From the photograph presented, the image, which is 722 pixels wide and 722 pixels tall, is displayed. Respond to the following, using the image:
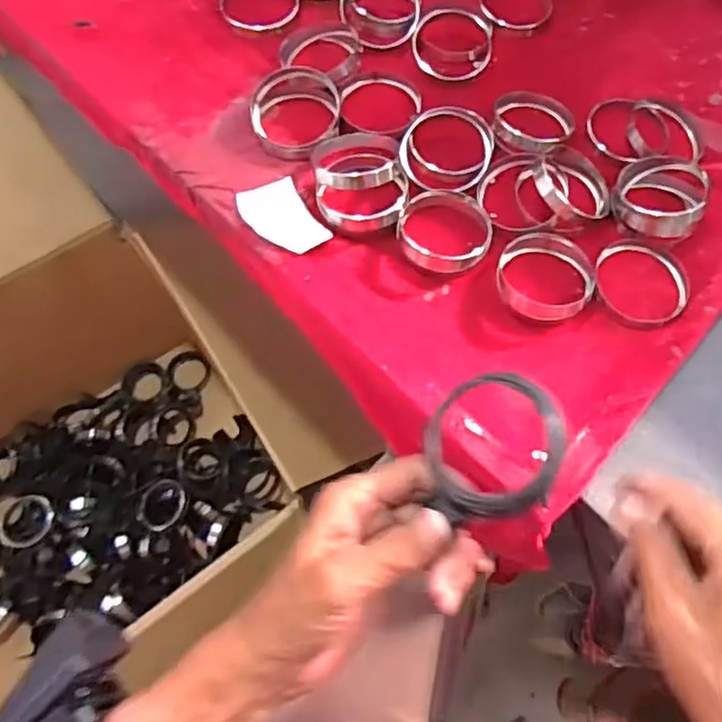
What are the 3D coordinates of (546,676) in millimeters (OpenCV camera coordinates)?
(286, 463, 1045)

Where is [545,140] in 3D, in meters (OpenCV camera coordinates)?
(0.158, -0.190, 0.533)

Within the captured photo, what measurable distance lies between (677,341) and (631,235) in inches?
3.71

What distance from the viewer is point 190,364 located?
4.099 feet

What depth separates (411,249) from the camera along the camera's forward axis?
0.493 metres

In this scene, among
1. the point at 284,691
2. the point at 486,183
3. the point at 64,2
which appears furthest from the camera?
the point at 64,2

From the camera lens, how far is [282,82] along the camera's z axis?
55.4 centimetres

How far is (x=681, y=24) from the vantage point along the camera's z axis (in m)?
0.586

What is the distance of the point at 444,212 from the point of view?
518mm

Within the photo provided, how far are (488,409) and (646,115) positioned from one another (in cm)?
29.8

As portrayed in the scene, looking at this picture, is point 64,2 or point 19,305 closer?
point 64,2

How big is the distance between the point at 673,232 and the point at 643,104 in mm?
126

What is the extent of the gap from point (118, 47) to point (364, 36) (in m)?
0.217

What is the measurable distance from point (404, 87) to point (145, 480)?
79.6cm

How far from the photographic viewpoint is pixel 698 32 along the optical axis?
582 millimetres

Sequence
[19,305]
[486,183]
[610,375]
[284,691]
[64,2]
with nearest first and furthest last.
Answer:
1. [284,691]
2. [610,375]
3. [486,183]
4. [64,2]
5. [19,305]

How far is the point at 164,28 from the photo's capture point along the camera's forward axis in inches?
23.66

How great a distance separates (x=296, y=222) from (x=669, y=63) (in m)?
0.389

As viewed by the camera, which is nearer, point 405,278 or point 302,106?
point 405,278

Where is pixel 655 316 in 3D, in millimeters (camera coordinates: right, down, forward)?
(223, -36, 479)

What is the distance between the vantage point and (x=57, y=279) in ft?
3.396

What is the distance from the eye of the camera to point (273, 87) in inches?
21.76

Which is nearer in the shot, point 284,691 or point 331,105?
point 284,691
